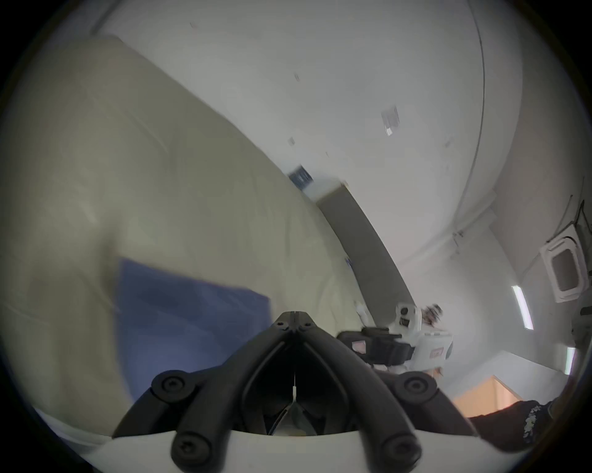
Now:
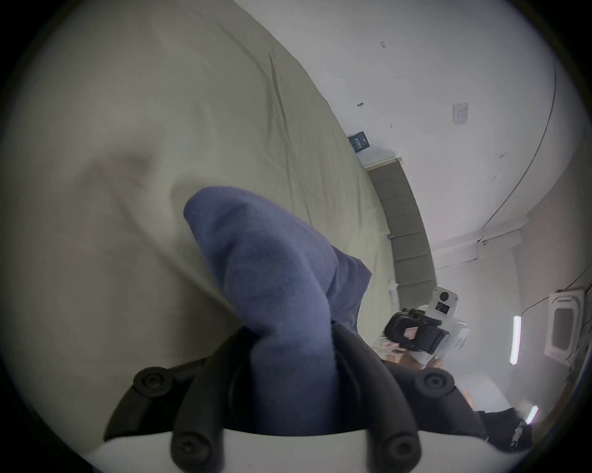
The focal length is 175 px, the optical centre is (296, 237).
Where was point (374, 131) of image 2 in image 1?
[312, 164]
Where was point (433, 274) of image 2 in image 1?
[402, 286]
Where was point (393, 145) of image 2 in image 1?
[335, 172]
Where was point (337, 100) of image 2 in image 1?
[269, 145]
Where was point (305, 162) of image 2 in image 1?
[193, 214]
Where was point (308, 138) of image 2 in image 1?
[205, 192]
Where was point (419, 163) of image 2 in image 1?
[366, 182]
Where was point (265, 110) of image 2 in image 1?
[154, 182]
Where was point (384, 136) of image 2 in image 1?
[323, 166]
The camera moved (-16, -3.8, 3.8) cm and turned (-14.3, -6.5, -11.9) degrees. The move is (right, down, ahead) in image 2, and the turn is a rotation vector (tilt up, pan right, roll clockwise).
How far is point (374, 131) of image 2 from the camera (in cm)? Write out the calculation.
Match in image 1: (312, 164)
Lens distortion: too large to triangulate
Depth by eye: about 105.4 cm
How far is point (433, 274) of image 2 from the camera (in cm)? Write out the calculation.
Match in image 1: (402, 286)
Lens distortion: too large to triangulate
Depth by eye: about 87.5 cm
